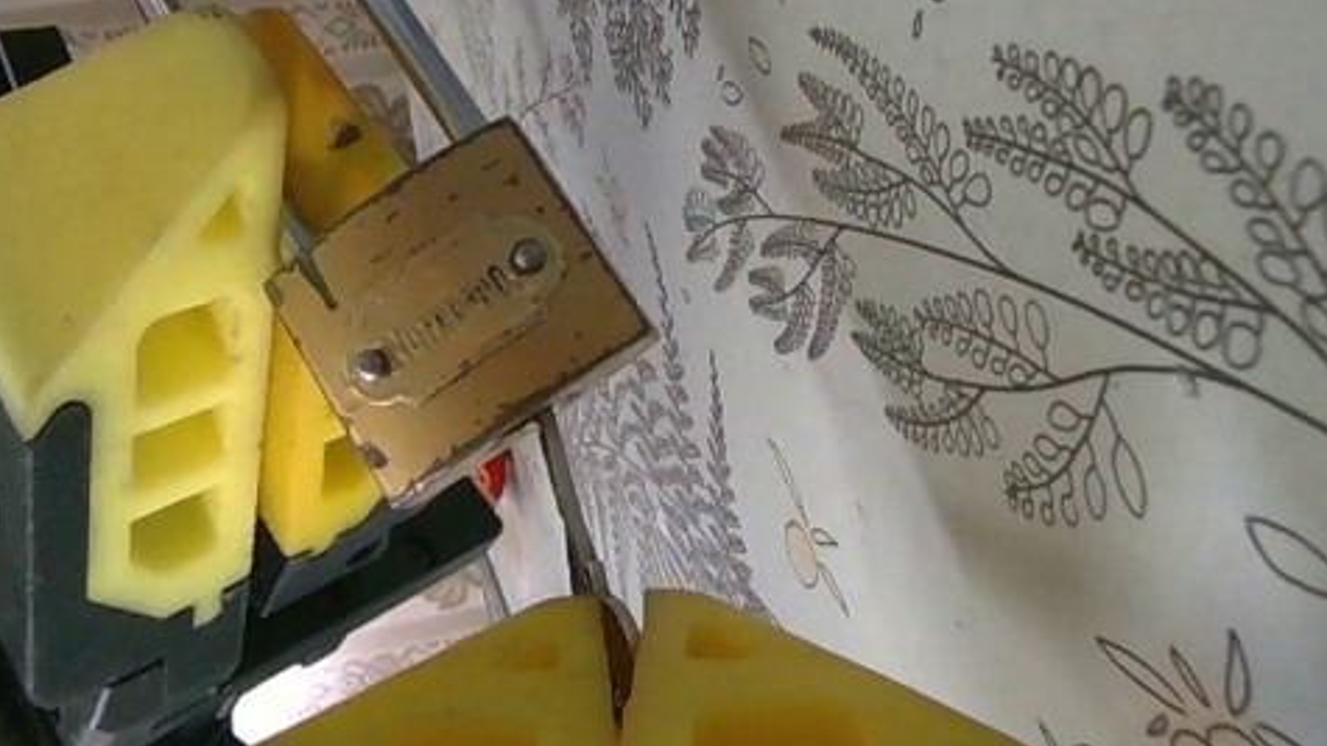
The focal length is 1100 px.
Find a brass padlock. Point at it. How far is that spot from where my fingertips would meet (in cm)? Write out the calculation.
Where the fingertips would meet: at (614, 652), depth ~ 9.3 cm
Brass padlock: at (459, 300), depth ~ 9.8 cm
Forward = object depth - fingertip depth = 9.8 - 9.3 = 0.5 cm
Right of the fingertips ~ -1.4 cm
Down from the fingertips ~ -3.0 cm
Total distance = sqrt(forward**2 + right**2 + down**2) = sqrt(0.5**2 + (-1.4)**2 + (-3.0)**2) = 3.3 cm
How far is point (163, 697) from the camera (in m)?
0.12
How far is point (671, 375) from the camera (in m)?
0.17
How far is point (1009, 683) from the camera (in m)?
0.09
